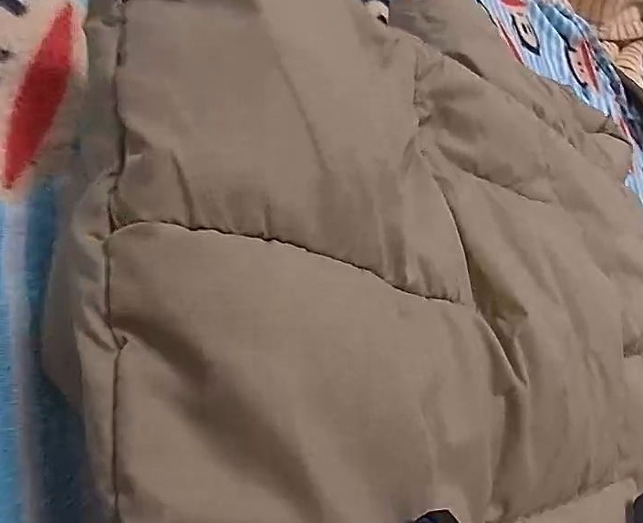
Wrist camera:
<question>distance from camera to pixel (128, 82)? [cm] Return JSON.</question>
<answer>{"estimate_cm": 10}</answer>
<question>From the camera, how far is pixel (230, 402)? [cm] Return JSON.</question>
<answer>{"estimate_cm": 9}</answer>
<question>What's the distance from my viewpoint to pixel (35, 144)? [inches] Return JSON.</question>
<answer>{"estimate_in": 5}</answer>
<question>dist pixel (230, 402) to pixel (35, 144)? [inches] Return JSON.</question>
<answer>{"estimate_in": 4}</answer>
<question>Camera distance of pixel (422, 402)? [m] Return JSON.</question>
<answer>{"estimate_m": 0.12}</answer>
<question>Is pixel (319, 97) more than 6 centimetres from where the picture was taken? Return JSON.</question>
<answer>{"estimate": true}</answer>
